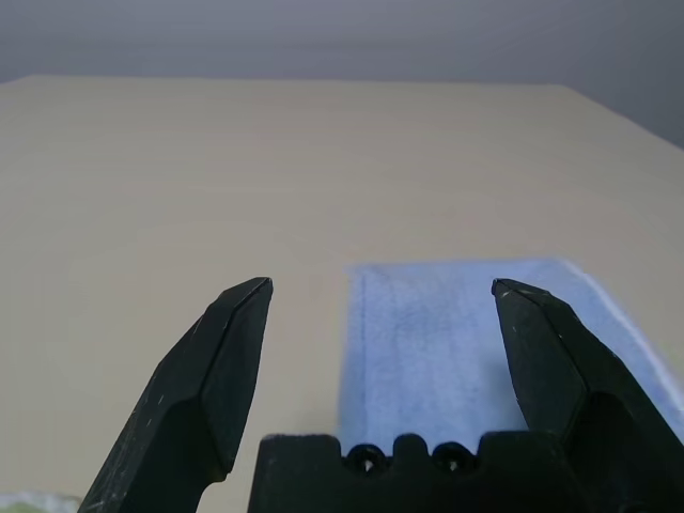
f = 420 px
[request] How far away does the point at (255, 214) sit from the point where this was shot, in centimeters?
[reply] ~38.0 cm.
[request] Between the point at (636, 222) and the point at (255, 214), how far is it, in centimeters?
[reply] ~33.4 cm.
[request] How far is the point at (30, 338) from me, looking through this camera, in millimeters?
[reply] ~235 mm.
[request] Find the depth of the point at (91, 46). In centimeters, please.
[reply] ~76.5 cm.
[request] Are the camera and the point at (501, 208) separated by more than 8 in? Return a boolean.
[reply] True
